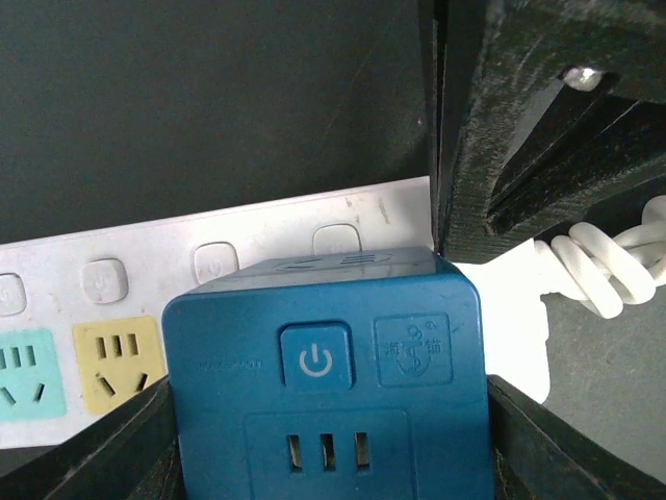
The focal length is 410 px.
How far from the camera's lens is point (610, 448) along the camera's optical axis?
0.152 m

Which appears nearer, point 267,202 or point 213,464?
point 213,464

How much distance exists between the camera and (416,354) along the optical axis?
0.073m

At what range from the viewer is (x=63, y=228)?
17.9 centimetres

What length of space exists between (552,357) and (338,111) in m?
0.124

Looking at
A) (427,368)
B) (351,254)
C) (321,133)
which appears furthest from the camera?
(321,133)

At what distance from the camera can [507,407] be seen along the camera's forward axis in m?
0.079

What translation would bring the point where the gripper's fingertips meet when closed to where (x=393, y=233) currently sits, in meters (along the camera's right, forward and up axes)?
(0.019, 0.035, 0.039)

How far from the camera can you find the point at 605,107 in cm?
8.8

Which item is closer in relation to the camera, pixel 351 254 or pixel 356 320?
pixel 356 320

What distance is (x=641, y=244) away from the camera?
0.141 m

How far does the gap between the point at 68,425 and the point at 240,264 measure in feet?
0.304

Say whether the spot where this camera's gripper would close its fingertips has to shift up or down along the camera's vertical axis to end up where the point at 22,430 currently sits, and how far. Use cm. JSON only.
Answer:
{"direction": "down", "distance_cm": 3.5}

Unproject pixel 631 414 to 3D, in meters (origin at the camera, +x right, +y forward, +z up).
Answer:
(0.111, 0.150, -0.060)

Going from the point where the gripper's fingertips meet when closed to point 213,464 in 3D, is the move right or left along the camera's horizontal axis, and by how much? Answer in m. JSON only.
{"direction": "left", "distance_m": 0.024}

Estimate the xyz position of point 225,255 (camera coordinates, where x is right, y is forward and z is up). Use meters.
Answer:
(-0.037, 0.138, -0.001)

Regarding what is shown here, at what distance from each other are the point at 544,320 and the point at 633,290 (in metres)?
0.027

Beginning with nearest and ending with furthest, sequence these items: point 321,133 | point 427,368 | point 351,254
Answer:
point 427,368
point 351,254
point 321,133

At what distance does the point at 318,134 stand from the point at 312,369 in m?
0.109

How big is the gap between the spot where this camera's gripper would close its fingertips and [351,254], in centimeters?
4.3

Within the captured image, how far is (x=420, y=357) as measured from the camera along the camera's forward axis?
7.3 centimetres

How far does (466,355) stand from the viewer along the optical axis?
72 mm

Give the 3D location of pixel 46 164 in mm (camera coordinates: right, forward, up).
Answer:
(-127, 178, 39)

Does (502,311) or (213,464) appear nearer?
(213,464)

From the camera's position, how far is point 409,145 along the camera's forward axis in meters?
0.155

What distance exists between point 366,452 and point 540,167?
0.255 feet

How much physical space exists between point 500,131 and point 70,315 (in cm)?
15.3
